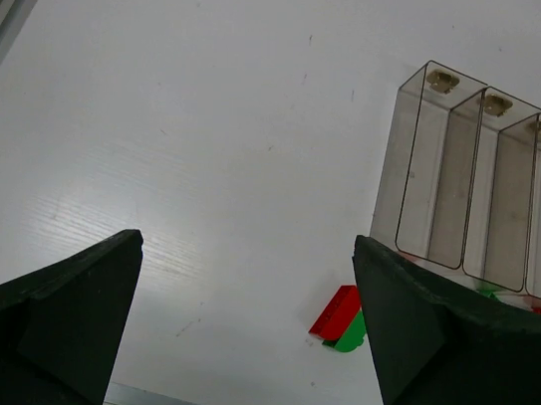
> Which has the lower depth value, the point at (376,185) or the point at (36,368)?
The point at (36,368).
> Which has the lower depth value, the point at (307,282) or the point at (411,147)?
The point at (307,282).
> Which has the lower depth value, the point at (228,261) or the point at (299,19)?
The point at (228,261).
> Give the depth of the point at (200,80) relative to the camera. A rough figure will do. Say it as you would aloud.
Forty-three centimetres.
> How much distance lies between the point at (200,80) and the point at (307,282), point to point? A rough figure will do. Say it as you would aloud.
Twenty-five centimetres.
